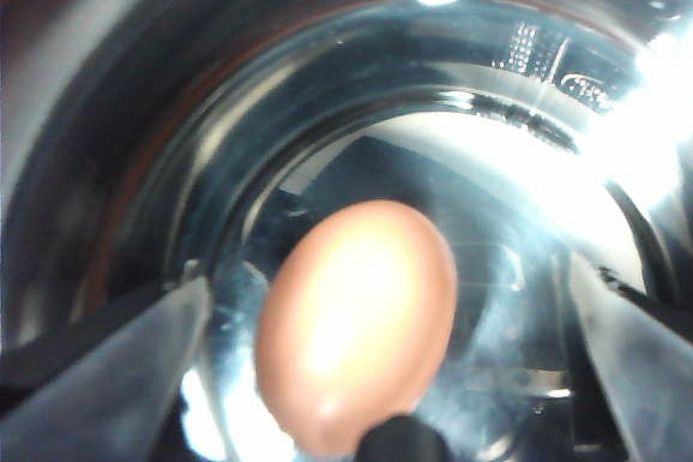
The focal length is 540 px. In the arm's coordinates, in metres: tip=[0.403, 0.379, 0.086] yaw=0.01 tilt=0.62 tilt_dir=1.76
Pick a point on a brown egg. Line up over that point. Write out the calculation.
Brown egg: at (356, 324)
Where the gripper would land: (392, 276)
Offset right in the image ≈ -0.004 m
Offset up in the image ≈ -0.011 m
Image right, in the arm's axes = (cos(yaw), sin(yaw)) = (cos(0.01), sin(0.01)) = (1.000, 0.010)
Image up, in the arm's axes = (-sin(yaw), cos(yaw)) = (-0.010, 1.000)
Move = offset right × image right + offset up × image up = -0.004 × (1.000, 0.010) + (-0.011) × (-0.010, 1.000) = (-0.004, -0.011) m
Goal = tip + move = (0.403, 0.379) + (-0.004, -0.011) = (0.399, 0.368) m
Distance to move = √((-0.004)² + (-0.011)²) = 0.012 m
Lined up to begin with (within 0.02 m)? 0.012 < 0.02, so yes
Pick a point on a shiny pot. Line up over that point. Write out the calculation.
Shiny pot: at (360, 42)
Where the gripper would land: (392, 276)
Offset right in the image ≈ -0.008 m
Offset up in the image ≈ 0.060 m
Image right, in the arm's axes = (cos(yaw), sin(yaw)) = (cos(0.01), sin(0.01)) = (1.000, 0.010)
Image up, in the arm's axes = (-sin(yaw), cos(yaw)) = (-0.010, 1.000)
Move = offset right × image right + offset up × image up = -0.008 × (1.000, 0.010) + 0.060 × (-0.010, 1.000) = (-0.009, 0.060) m
Goal = tip + move = (0.403, 0.379) + (-0.009, 0.060) = (0.394, 0.439) m
Distance to move = √((-0.009)² + 0.060²) = 0.061 m
Lined up to begin with (within 0.02 m)? 0.061 ≥ 0.02, so no
